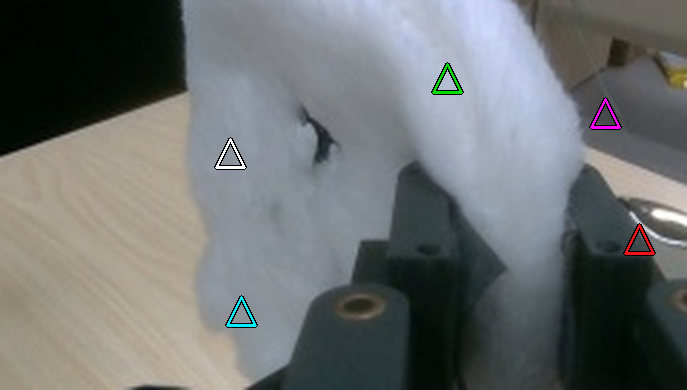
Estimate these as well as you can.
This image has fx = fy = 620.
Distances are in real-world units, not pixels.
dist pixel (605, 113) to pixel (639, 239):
202.5 cm.
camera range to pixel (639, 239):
7.5 cm.
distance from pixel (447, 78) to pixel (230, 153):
7.5 cm.
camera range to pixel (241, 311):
17.4 cm.
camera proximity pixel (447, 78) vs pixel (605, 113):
Pixel (447, 78).
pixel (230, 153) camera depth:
15.4 cm.
